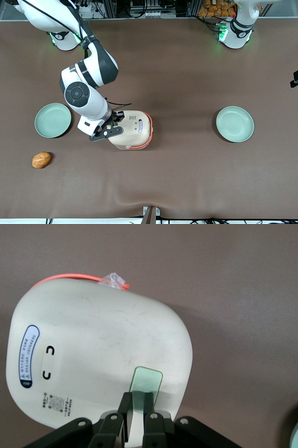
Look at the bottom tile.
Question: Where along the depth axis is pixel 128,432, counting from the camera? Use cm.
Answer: 13.3 cm.

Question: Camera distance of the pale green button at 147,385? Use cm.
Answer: 16.1 cm.

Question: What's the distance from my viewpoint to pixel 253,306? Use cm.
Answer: 31.5 cm.

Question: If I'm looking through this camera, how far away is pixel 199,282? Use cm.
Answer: 31.8 cm.

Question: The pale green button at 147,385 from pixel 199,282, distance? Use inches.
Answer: 9.0 in.

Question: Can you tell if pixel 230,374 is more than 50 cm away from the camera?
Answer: Nope.

